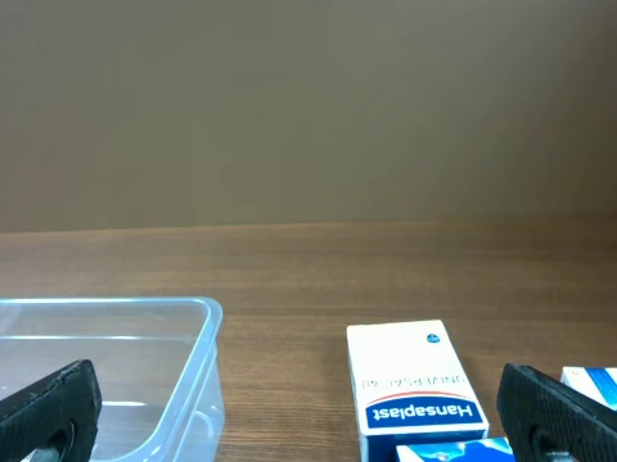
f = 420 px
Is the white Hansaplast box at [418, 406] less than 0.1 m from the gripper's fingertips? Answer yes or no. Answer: No.
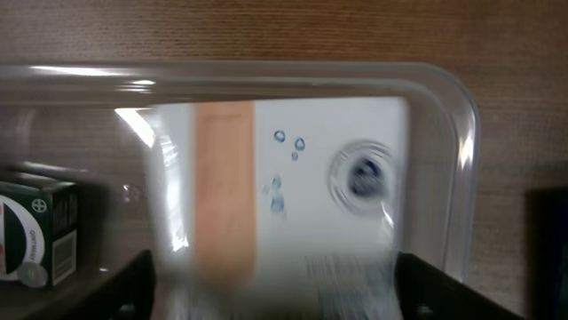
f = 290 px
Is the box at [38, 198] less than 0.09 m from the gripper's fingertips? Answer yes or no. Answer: No.
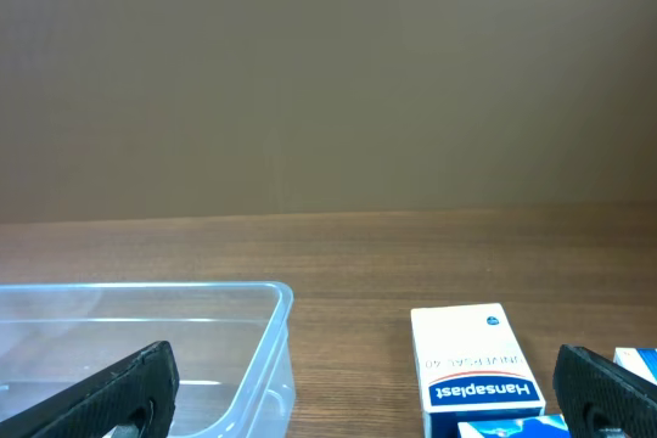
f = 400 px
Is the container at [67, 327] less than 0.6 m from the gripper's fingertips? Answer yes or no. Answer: Yes.
